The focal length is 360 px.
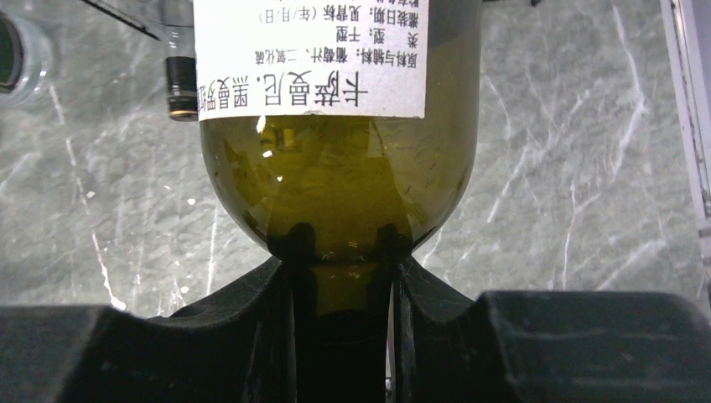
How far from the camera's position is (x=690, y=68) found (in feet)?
1.097

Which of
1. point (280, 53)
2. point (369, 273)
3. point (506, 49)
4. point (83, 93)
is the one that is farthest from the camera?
point (83, 93)

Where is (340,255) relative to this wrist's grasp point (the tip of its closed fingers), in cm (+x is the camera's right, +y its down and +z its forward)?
(0.0, -0.4, -5.5)

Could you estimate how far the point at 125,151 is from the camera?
37.6 centimetres

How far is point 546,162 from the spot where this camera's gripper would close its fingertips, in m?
0.275

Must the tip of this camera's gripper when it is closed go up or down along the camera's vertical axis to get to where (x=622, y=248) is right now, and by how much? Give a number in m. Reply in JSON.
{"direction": "down", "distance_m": 0.029}

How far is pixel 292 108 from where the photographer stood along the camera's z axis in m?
0.078

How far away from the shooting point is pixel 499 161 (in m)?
0.350

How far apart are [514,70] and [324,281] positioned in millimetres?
320

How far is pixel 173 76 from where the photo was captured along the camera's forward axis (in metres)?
0.301

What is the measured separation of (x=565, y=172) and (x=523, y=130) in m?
0.057

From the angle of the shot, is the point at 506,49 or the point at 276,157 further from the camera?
the point at 506,49

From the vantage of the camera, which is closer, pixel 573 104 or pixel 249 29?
pixel 249 29

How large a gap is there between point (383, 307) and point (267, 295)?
3.7 centimetres

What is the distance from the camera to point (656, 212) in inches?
13.55

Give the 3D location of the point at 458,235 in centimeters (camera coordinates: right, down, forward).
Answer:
(9.5, 3.5, 35.9)

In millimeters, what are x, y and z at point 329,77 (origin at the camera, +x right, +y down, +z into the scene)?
(-7, -26, 77)

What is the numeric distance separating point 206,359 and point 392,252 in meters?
0.056

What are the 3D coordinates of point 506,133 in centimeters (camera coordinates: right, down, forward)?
(13.8, -6.3, 34.7)

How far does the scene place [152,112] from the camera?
370 millimetres

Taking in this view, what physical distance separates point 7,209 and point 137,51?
225mm

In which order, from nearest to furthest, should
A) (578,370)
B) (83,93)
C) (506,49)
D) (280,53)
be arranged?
(578,370)
(280,53)
(506,49)
(83,93)

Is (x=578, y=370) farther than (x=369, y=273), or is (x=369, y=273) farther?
(x=369, y=273)

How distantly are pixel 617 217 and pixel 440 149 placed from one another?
343mm

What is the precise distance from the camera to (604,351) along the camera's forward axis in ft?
0.100

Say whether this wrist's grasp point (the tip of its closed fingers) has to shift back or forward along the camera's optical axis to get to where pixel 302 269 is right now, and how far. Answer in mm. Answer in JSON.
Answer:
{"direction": "back", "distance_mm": 48}

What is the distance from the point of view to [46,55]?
14.33 inches
